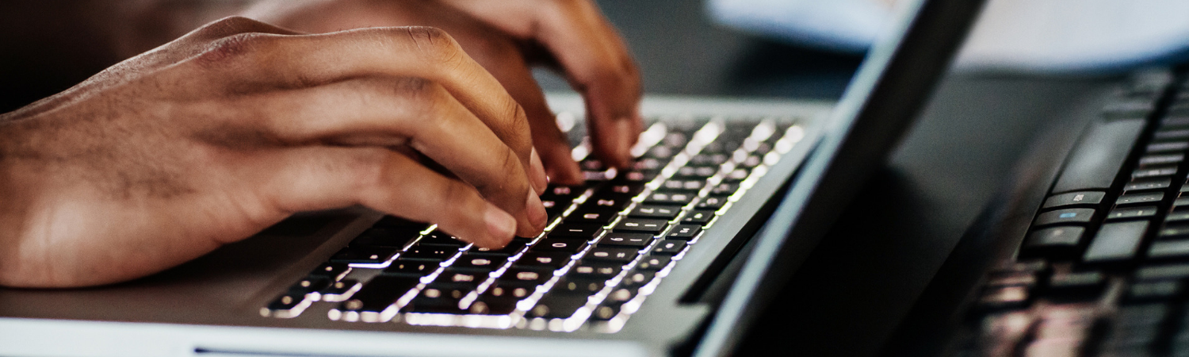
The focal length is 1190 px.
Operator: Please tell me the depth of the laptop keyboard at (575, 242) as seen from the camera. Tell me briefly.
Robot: 463 millimetres, roughly.
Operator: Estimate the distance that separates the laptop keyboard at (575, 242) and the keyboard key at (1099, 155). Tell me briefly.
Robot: Roughly 227 millimetres in a straight line.
